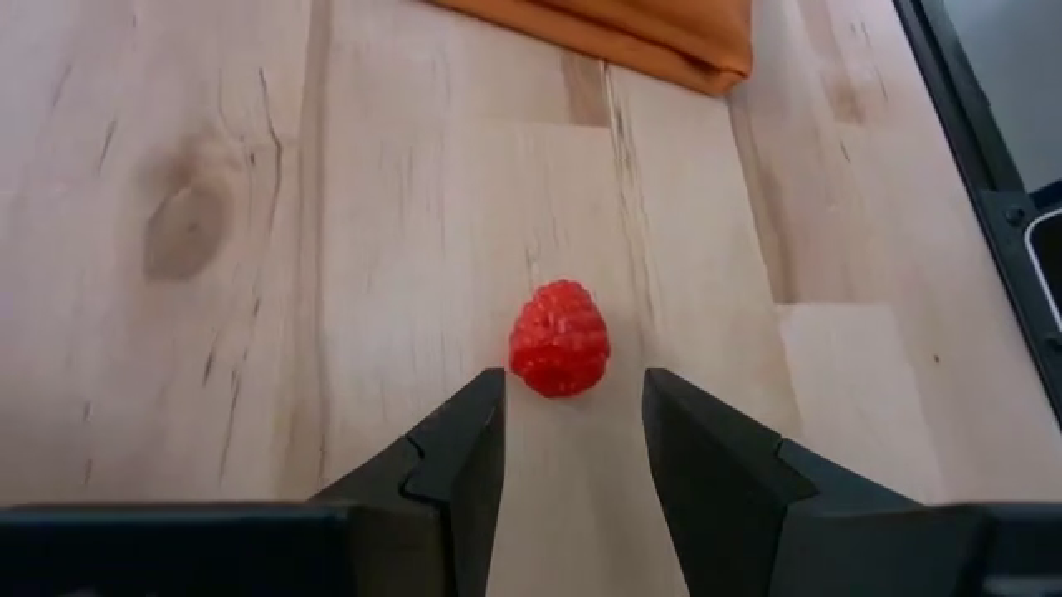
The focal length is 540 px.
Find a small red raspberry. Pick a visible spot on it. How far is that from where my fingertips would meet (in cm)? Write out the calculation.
Where the fingertips would meet: at (584, 397), depth ~ 11.0 cm
Small red raspberry: at (560, 339), depth ~ 12.1 cm
Forward = object depth - fingertip depth = 12.1 - 11.0 = 1.1 cm
Right of the fingertips ~ -0.4 cm
Down from the fingertips ~ -1.1 cm
Distance = sqrt(forward**2 + right**2 + down**2) = sqrt(1.1**2 + (-0.4)**2 + (-1.1)**2) = 1.6 cm
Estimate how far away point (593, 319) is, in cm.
12.6
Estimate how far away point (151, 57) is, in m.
0.14
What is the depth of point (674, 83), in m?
0.18
